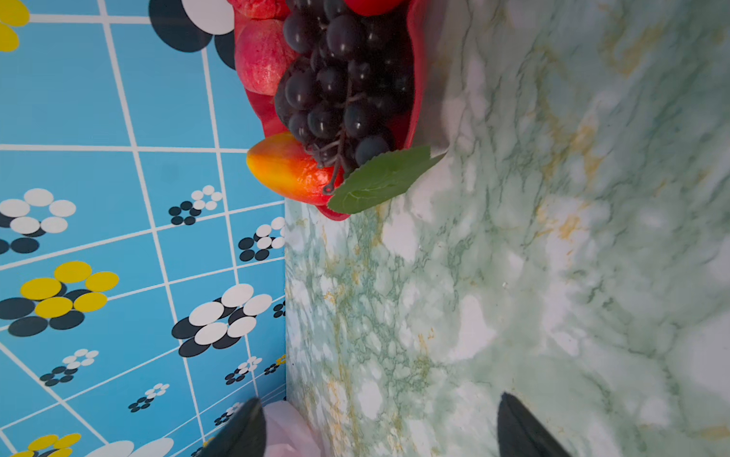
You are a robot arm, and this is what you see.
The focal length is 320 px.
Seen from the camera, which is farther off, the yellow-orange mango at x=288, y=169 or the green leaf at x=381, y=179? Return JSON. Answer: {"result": "yellow-orange mango"}
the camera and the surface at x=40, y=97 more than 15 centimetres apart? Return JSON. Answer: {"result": true}
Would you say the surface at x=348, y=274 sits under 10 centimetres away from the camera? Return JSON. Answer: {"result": false}
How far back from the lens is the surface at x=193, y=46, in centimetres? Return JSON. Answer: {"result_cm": 33.9}
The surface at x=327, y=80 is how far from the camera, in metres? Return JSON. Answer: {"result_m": 0.180}
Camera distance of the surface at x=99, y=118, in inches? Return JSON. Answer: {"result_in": 13.1}
